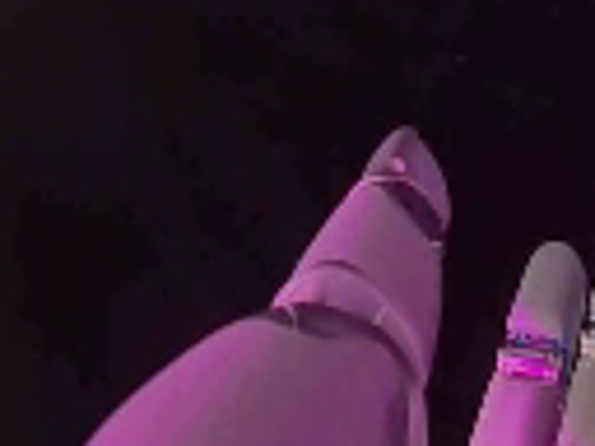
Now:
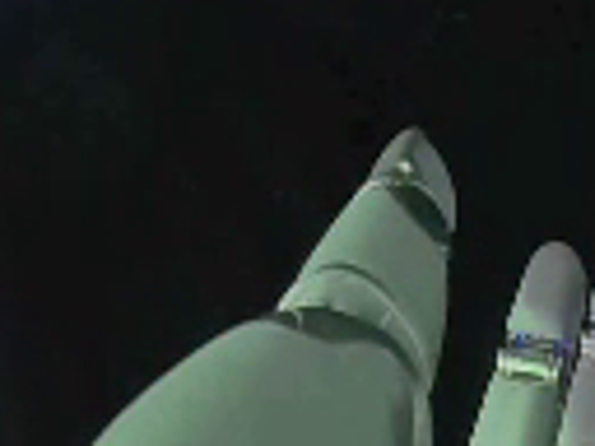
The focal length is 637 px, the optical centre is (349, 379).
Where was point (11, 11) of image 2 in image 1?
[14, 27]
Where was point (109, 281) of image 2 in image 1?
[106, 308]
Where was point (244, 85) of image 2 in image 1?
[244, 119]
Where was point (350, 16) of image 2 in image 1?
[352, 54]
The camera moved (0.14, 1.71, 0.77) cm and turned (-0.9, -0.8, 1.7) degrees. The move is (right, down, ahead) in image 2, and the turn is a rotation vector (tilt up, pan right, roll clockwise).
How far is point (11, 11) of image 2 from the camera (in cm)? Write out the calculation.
Same point in image 1: (14, 27)
Lens distortion: too large to triangulate
Depth by eye ~ 68.8 cm
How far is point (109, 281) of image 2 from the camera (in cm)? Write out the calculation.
Same point in image 1: (106, 308)
Lens distortion: too large to triangulate
Depth by eye ~ 56.3 cm
